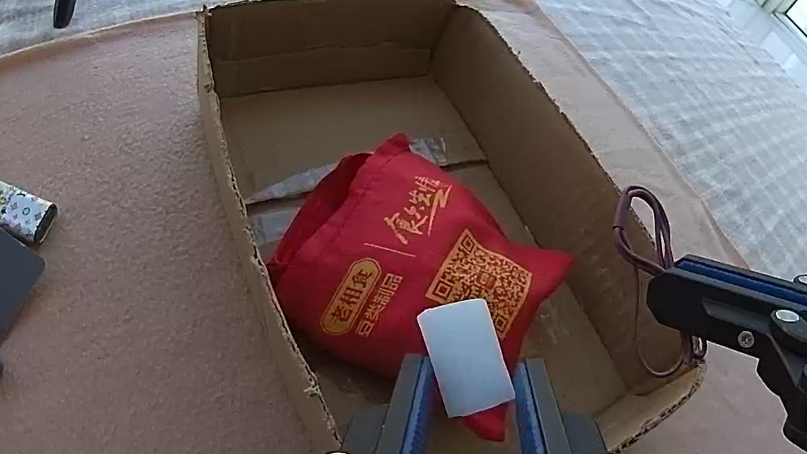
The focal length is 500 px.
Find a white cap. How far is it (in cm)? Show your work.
Position in the image: (465, 359)
Edge pixels: (449, 303), (484, 411)
Size in pixels = √((484 - 449)² + (411 - 303)²) = 114 px
True size ≈ 2.7 cm
Depth = focal length × true size / size in pixels = 500 × 2.7 / 114 = 11.8 cm
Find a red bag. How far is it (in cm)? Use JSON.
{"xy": [390, 277], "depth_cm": 18.8}
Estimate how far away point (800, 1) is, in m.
1.157
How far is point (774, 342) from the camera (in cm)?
11.0
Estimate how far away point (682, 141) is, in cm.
44.8
